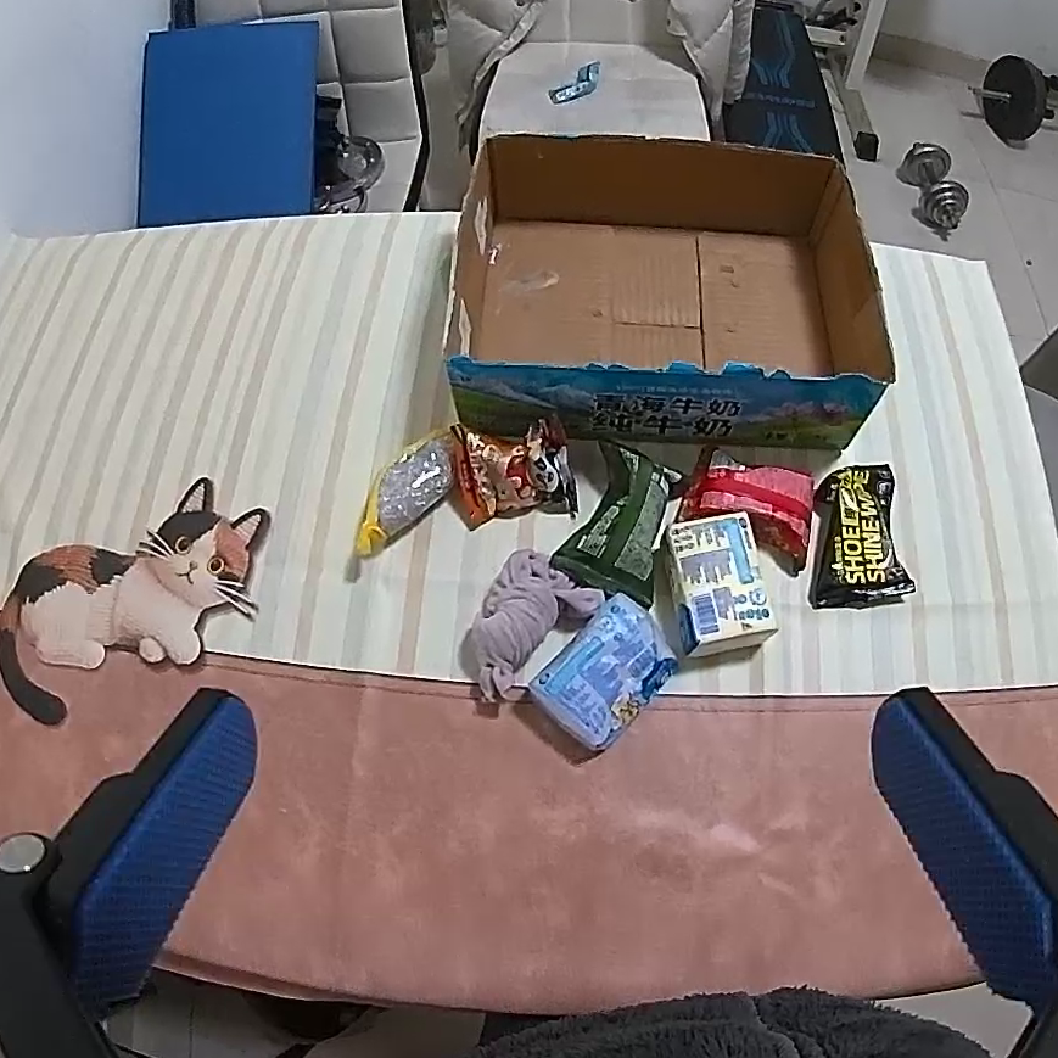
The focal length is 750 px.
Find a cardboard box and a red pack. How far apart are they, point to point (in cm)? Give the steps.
Cardboard box: at (682, 292), depth ≈ 64.1 cm
Red pack: at (777, 496), depth ≈ 53.1 cm
Difference in the image plane ≈ 18.3 cm
Depth difference = 64.1 − 53.1 = 11.0 cm
Distance = √(difference in the image plane² + depth difference²) = √(18.3² + 11.0²) = 21.4 cm
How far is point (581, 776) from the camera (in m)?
0.468
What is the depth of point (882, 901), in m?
0.426
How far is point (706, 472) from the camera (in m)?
0.549
